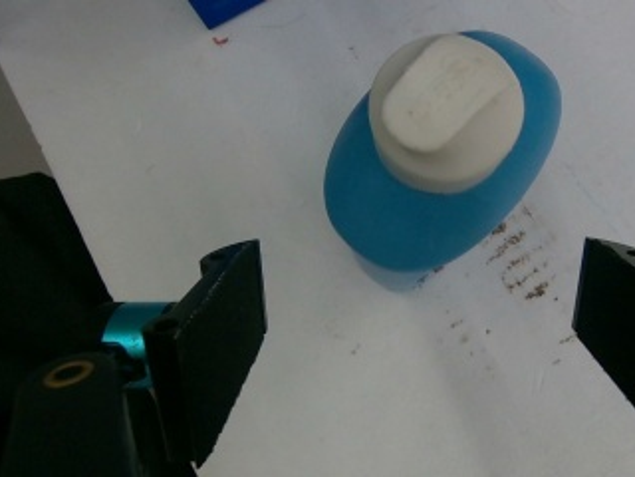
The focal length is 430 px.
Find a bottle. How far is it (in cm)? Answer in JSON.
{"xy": [443, 144], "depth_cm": 8.2}
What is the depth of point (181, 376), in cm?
6.2
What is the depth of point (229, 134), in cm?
29.4
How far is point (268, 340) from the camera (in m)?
0.273
